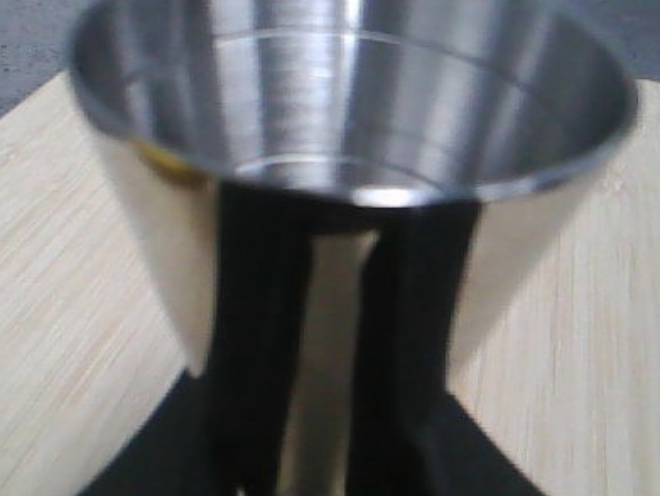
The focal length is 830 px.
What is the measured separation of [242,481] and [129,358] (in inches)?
4.24

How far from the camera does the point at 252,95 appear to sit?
102mm

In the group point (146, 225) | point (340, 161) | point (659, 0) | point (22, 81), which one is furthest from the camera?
point (659, 0)

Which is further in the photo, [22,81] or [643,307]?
[22,81]

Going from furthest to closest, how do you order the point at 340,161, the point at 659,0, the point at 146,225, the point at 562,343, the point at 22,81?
the point at 659,0
the point at 22,81
the point at 562,343
the point at 340,161
the point at 146,225

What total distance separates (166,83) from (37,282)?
132mm

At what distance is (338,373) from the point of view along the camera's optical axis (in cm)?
7.0

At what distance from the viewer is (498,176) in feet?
0.324

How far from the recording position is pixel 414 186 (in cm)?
10.9

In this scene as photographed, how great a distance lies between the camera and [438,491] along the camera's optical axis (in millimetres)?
76

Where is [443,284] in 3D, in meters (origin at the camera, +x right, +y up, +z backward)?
(0.008, -0.003, -0.061)

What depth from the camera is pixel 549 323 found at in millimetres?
216

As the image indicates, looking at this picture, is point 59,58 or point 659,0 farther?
point 659,0

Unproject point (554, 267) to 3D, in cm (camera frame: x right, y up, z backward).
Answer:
(6.2, -0.5, -23.4)

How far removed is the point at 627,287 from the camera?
23.0 centimetres

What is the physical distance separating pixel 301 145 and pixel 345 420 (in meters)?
0.043

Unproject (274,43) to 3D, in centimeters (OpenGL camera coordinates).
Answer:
(-0.7, 2.5, -10.0)

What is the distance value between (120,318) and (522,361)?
9.7 centimetres

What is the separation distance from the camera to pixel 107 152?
0.063 meters

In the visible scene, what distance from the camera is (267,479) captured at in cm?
8.8

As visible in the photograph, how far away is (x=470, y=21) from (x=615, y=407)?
0.416 feet

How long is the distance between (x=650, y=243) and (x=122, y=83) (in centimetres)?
20.1

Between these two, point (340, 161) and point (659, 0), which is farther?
point (659, 0)
